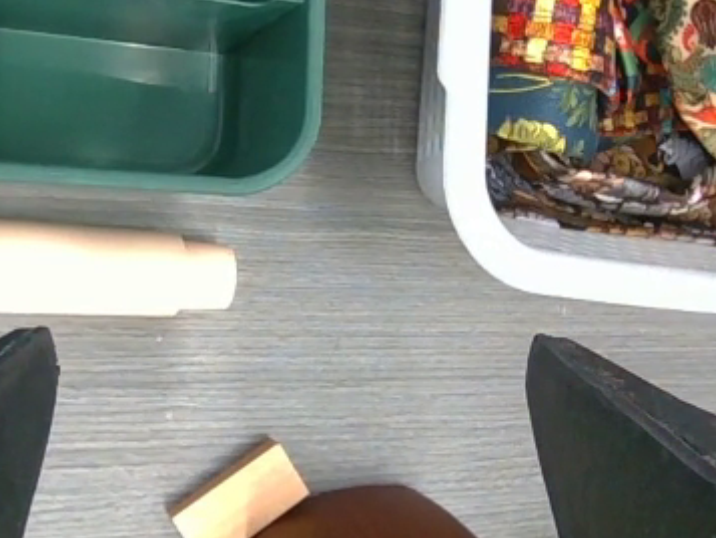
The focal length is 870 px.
(1) What is the distance between the camera and the surface at (674, 119)? Tell me briefly.
Solution: The surface at (674, 119) sits 391mm from the camera.
(2) Locate a small wooden block and estimate the distance from the camera (mm).
Solution: (241, 504), 336mm
(3) In this picture, how far from the camera is the surface at (620, 508)? Use a full sentence.
Solution: Judging by eye, the surface at (620, 508) is 108mm from the camera.
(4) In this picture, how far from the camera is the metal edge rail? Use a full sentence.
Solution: I can't answer that: there isn't a metal edge rail in the photo.
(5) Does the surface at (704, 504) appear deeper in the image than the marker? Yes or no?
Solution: I don't see any marker in this image.
